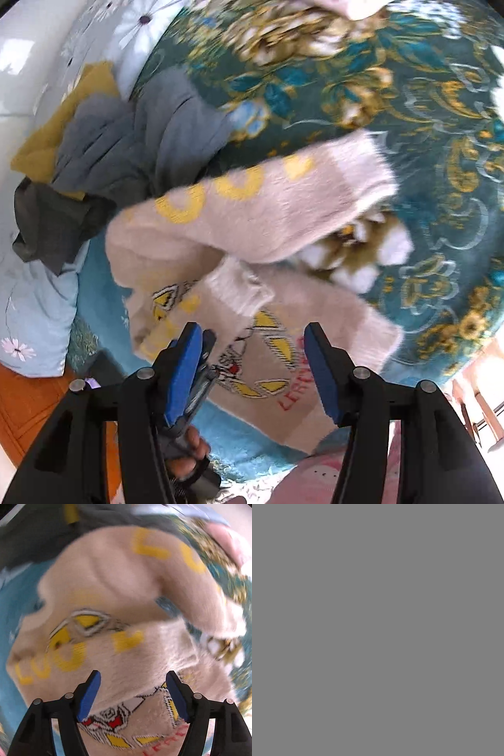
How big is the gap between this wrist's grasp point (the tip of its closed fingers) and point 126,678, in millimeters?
59

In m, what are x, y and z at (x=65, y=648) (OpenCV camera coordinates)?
(-0.107, 0.032, 0.188)

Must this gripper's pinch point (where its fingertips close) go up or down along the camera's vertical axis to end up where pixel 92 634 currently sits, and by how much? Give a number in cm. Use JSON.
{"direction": "up", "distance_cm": 3.6}

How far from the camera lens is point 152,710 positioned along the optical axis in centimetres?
17.7

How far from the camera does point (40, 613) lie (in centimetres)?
22.0

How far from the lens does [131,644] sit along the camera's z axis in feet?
0.62

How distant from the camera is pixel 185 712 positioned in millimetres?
55

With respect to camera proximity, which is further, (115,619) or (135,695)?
(115,619)

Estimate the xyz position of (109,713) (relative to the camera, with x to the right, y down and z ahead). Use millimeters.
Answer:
(-31, 147, 173)

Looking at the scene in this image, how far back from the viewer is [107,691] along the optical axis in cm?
17.1

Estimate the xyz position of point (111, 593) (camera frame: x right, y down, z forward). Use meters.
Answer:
(-0.027, -0.071, 0.222)

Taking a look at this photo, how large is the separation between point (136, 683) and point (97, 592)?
7.16 inches

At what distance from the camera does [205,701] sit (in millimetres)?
55

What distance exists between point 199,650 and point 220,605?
98 mm

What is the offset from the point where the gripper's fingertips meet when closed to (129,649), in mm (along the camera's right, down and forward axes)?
(0, -11, 59)

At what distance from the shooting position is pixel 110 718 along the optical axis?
0.17 meters

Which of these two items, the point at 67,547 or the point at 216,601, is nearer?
the point at 216,601

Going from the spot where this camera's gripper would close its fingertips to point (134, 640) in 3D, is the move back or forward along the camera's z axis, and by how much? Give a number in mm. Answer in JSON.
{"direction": "forward", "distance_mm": 62}

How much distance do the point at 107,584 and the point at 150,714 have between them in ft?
0.86

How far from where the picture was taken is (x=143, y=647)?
0.19 metres

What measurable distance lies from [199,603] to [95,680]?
179mm

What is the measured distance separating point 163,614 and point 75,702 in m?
0.20

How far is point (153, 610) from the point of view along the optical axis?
218mm

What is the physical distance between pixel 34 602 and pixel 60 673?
18.9cm
